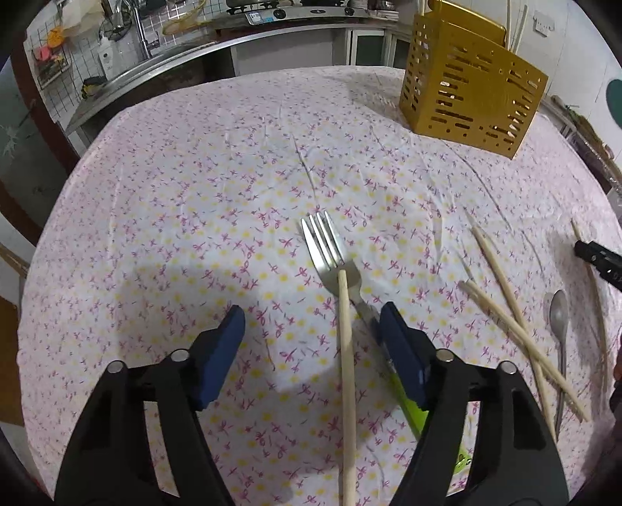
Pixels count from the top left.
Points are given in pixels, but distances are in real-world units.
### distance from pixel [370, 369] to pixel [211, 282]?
Roughly 0.102 metres.

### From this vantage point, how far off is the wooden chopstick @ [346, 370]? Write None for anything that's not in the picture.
Roughly 0.111 metres.

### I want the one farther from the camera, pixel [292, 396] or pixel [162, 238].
Pixel [162, 238].

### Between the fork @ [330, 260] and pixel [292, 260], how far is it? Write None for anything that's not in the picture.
Roughly 0.022 metres.

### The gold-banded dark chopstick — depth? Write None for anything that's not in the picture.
None

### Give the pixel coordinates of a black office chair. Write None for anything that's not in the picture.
None

